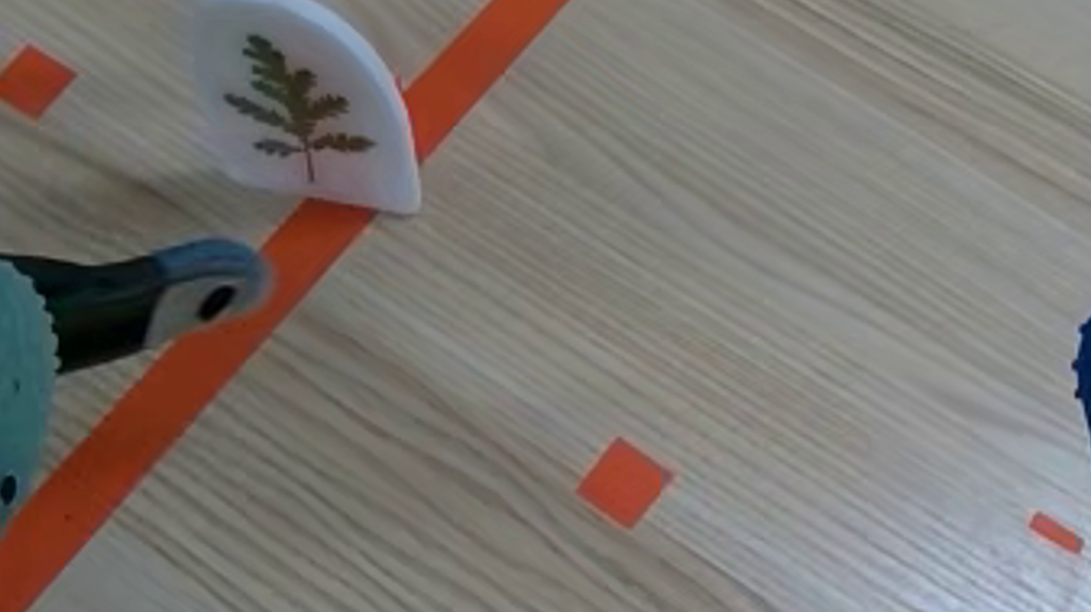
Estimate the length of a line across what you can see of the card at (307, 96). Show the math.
True size ≈ 5.5 cm
Opposite edges: (194, 75), (407, 115)
Apparent size = sqrt((407 - 194)^2 + (115 - 75)^2) = 217 px
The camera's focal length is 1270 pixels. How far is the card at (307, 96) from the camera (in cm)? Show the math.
Depth = focal length * true size / apparent size = 1270 * 5.5 / 217 = 32.2 cm
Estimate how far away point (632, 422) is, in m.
0.350
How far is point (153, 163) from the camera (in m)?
0.369
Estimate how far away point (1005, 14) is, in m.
0.426
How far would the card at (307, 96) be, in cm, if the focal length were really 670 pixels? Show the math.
Depth = focal length * true size / apparent size = 670 * 5.5 / 217 = 17.0 cm
